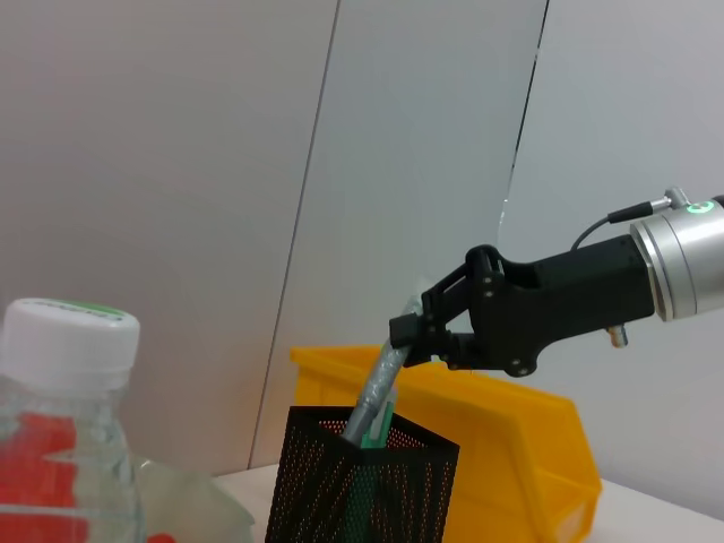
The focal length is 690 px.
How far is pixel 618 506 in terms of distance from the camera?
711 millimetres

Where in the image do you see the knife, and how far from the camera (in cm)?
(378, 396), 40.1 cm

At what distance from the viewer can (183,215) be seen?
49.5 cm

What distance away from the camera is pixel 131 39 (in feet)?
1.438

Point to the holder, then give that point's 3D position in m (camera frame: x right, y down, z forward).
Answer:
(362, 488), at (0.004, 0.108, 0.350)

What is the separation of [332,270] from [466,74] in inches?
11.65

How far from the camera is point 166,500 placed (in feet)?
1.314

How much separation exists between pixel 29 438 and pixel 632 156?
32.07 inches

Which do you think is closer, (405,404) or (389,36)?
(405,404)

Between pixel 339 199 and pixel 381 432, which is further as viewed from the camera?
pixel 339 199

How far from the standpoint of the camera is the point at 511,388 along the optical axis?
0.575 metres

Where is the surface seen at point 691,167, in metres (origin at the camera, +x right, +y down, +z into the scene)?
(0.391, -0.123, 0.807)

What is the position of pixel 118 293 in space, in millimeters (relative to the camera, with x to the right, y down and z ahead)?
(-158, 13, 465)

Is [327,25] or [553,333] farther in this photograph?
[327,25]

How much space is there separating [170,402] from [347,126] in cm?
28.6

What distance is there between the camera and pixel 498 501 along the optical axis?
44.6 cm

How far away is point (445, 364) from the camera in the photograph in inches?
23.99

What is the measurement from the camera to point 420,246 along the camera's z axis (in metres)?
0.769

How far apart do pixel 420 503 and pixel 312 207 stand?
0.306 metres
